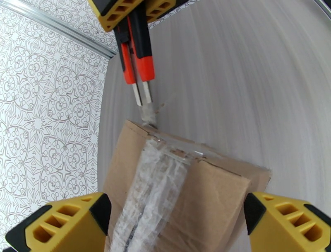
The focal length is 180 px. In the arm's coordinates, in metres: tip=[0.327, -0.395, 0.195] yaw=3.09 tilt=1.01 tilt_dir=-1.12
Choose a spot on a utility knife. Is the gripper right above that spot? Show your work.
Utility knife: pixel (140, 58)
Spot straight below the gripper: (249, 187)
Gap right in the picture ≈ -0.024 m
Gap up in the picture ≈ 0.104 m
Picture right, in the arm's axes = (cos(yaw), sin(yaw)) = (cos(3.09), sin(3.09)) = (-0.999, 0.052)
Picture up, in the arm's axes = (-sin(yaw), cos(yaw)) = (-0.052, -0.999)
Move = gap right × picture right + gap up × picture up = -0.024 × (-0.999, 0.052) + 0.104 × (-0.052, -0.999) = (0.019, -0.105) m
Goal = tip + move = (0.327, -0.395) + (0.019, -0.105) = (0.346, -0.500) m
Distance to move = √(0.019² + (-0.105)²) = 0.107 m
Lined up (within 0.02 m)? 0.107 ≥ 0.02, so no
